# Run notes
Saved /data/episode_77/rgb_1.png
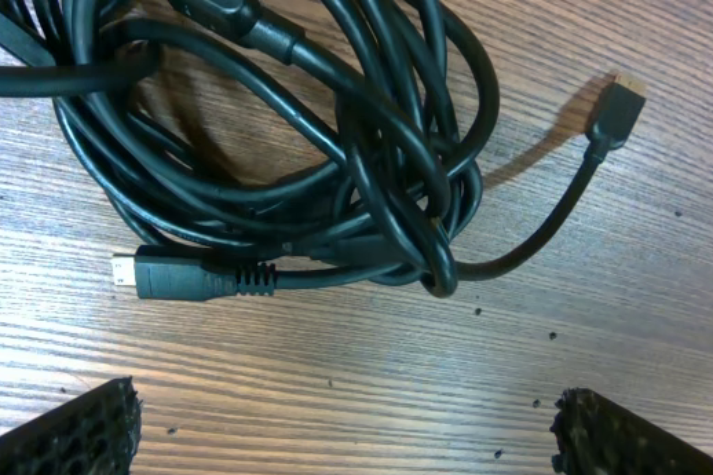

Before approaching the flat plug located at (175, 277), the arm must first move 2.0 in left and 0.4 in up.
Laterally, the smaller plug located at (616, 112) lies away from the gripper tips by 3.8 in right.
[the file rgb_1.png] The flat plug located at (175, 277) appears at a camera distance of 4.9 in.
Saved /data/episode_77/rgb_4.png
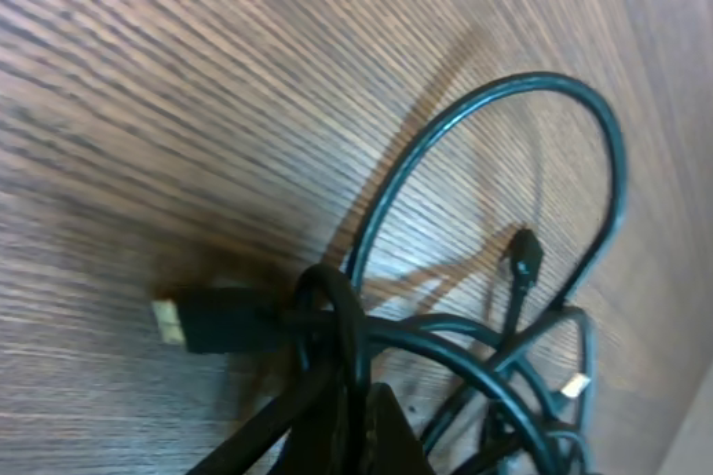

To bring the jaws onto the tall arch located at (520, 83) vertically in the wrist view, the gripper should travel 2.2 in up.
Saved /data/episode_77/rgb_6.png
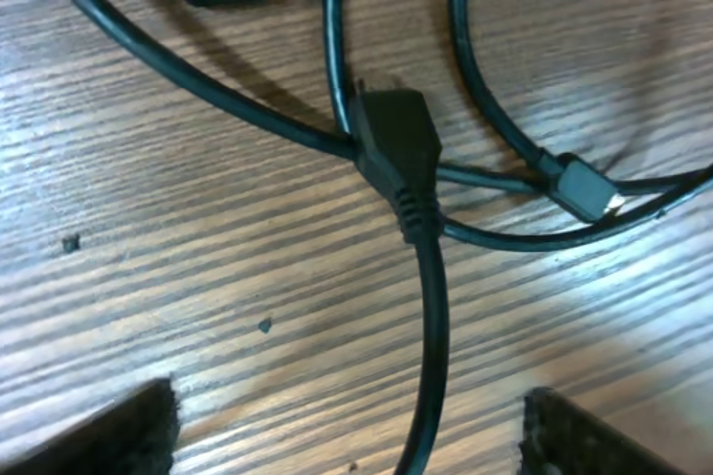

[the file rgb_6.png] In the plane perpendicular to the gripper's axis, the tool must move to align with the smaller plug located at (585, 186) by 3.0 in right and 1.0 in up.
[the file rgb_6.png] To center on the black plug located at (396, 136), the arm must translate right.
